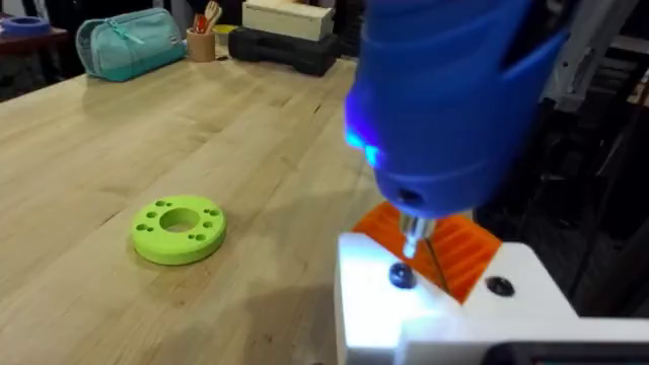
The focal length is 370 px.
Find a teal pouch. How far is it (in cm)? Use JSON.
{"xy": [129, 44], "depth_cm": 67.2}
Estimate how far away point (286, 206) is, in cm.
44.6
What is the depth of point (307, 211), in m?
0.444
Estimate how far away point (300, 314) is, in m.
0.325
